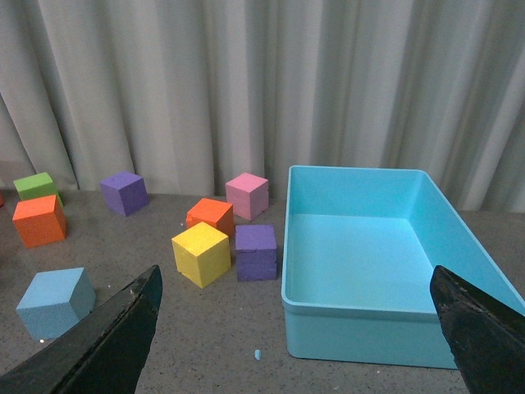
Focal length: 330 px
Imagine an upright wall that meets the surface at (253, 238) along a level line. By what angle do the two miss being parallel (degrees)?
Approx. 89°
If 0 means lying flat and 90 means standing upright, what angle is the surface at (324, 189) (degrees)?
Approx. 88°
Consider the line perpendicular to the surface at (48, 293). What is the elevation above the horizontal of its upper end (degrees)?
Approx. 88°
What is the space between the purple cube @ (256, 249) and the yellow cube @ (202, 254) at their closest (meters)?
Approx. 0.01m
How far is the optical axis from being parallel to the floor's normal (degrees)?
Approx. 61°
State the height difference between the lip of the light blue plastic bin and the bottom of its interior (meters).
Approx. 0.10m
